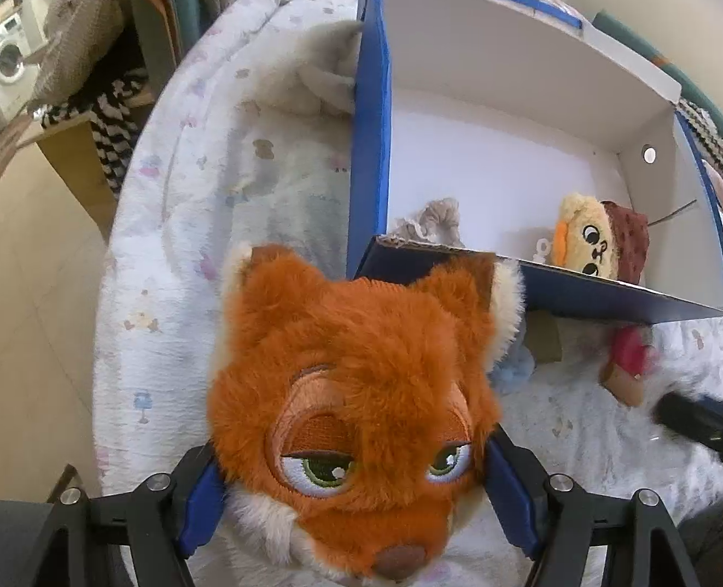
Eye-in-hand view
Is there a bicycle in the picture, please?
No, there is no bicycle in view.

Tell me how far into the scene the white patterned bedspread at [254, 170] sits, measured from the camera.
10.4 inches.

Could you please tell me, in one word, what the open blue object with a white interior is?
Box

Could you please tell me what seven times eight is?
Fifty-six

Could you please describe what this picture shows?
A gripper is holding an orange plush fox head with half-closed green eyes above a white patterned sheet, beside an open blue-and-white box with a small plush toy inside.

